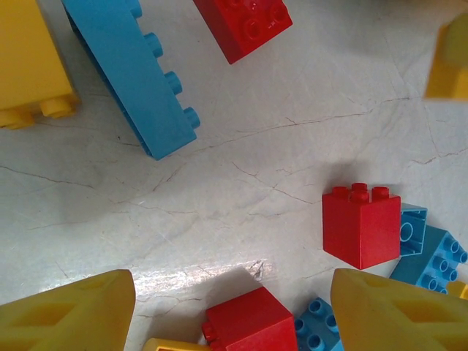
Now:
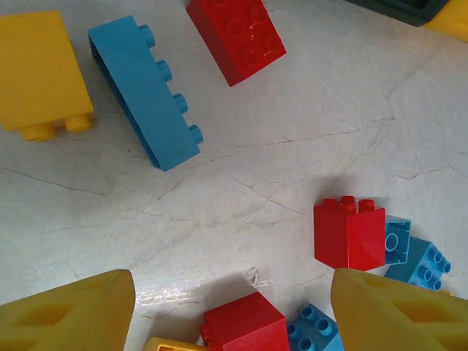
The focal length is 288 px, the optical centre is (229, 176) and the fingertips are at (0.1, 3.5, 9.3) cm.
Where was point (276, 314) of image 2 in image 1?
[282, 310]
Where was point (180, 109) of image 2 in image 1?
[173, 89]
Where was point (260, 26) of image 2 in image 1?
out of view
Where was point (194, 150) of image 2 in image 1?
[190, 135]
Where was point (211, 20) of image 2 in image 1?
out of view
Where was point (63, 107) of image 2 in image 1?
[36, 90]
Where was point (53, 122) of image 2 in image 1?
[26, 107]
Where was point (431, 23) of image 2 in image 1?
out of view
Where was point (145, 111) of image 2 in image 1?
[133, 92]
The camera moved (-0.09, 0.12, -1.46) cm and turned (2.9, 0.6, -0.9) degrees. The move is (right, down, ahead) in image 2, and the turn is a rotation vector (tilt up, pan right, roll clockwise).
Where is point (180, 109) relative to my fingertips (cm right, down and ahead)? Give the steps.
Same point in image 1: (173, 89)
Lens distortion: small
With the camera's turn undone = (173, 89) rotated by (-2.9, -0.6, 0.9) degrees = (172, 104)
Parallax in x = 172 - 180 = -8 px, too small to triangulate
Depth ≈ 13.0 cm
Right of the camera = (x - centre x) × depth / focal length = (180 - 229) × 13.0 / 288 = -2.2 cm
Down from the camera = (y - centre y) × depth / focal length = (109 - 176) × 13.0 / 288 = -3.0 cm
From the fingertips = (right, down, depth) - fingertips = (-2.2, -3.0, 13.0) - (0.1, 3.5, 9.3) = (-2.3, -6.5, 3.7) cm
Between the fingers? no
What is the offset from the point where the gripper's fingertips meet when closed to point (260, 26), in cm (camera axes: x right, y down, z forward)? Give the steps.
Same point in image 1: out of view, so can't triangulate
Depth ≈ 15.1 cm
Right of the camera = (x - centre x) × depth / focal length = (260 - 229) × 15.1 / 288 = 1.6 cm
Down from the camera = (y - centre y) × depth / focal length = (26 - 176) × 15.1 / 288 = -7.9 cm
From the fingertips = (right, down, depth) - fingertips = (1.6, -7.9, 15.1) - (0.1, 3.5, 9.3) = (1.5, -11.4, 5.8) cm
Between the fingers? no
